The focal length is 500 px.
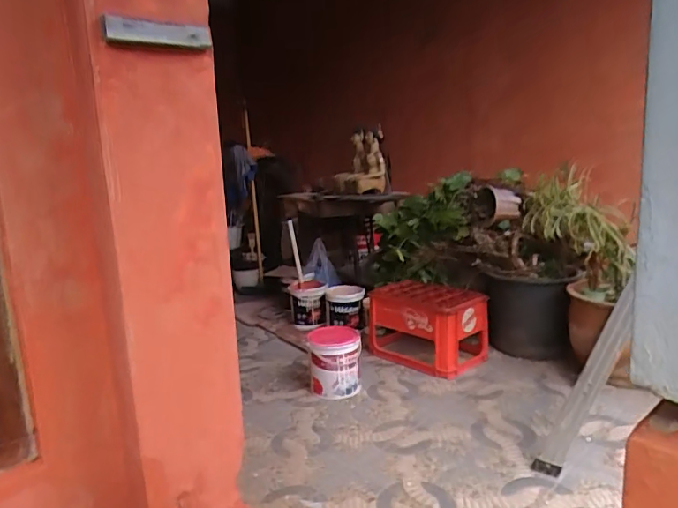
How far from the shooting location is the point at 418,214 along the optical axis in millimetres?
2050

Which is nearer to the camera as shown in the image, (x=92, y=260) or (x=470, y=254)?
(x=92, y=260)

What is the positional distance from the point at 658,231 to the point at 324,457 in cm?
124.2

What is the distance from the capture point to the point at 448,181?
193.9cm

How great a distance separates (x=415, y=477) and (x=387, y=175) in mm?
1576

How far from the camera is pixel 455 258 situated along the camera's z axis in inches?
74.93

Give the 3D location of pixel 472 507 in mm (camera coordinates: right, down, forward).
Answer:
(294, 556, 1088)

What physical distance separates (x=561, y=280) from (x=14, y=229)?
1697 millimetres

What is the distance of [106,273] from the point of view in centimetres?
67.4

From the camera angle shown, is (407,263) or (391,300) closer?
(391,300)

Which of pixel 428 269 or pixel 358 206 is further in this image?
pixel 358 206

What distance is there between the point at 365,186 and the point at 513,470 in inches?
60.58

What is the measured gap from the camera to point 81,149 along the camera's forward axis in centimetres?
66.0

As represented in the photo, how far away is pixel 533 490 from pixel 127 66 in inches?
46.20

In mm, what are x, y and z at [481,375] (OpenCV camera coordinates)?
(521, 443, 1811)

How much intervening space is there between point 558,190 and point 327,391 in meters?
1.010

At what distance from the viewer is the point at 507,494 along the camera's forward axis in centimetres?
112.6

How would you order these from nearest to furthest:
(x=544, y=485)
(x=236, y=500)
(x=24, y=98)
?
(x=24, y=98), (x=236, y=500), (x=544, y=485)

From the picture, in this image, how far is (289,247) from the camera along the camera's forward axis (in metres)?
2.923

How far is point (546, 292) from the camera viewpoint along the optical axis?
68.82 inches

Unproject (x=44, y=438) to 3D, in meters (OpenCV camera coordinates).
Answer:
(-0.425, 0.267, 0.719)

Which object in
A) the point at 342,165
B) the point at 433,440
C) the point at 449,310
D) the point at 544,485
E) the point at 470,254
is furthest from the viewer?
the point at 342,165

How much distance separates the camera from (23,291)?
70.8 cm
